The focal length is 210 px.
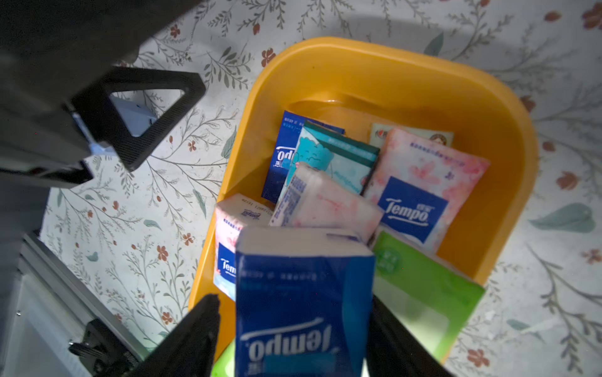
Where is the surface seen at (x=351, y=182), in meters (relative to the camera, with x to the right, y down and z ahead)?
(0.036, -0.002, 0.131)

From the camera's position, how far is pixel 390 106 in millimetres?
164

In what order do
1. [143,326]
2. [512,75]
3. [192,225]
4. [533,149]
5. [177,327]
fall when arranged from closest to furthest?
[177,327], [533,149], [512,75], [192,225], [143,326]

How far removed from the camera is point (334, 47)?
0.401ft

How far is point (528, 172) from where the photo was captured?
10.2 centimetres

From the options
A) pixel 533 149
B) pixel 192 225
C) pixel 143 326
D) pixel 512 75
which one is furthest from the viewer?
pixel 143 326

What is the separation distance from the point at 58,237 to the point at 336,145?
1.488 feet

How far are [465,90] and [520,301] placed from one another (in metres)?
0.154

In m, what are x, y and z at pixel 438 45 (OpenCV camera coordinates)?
(0.115, -0.102, 0.164)

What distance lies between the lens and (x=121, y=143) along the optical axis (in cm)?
13.9

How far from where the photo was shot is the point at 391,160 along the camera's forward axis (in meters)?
0.123

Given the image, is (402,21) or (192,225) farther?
(192,225)

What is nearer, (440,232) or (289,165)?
(440,232)

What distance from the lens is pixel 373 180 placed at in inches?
4.99

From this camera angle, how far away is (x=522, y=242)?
0.154m

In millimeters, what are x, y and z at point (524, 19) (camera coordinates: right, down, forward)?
(164, -108, 148)

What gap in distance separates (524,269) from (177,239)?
323 millimetres

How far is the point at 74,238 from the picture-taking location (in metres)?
0.318

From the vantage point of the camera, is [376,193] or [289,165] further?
[289,165]

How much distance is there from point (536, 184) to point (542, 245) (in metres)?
0.041

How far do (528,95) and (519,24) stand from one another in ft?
0.154

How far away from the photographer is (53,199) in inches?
13.06

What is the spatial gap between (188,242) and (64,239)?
0.245 meters
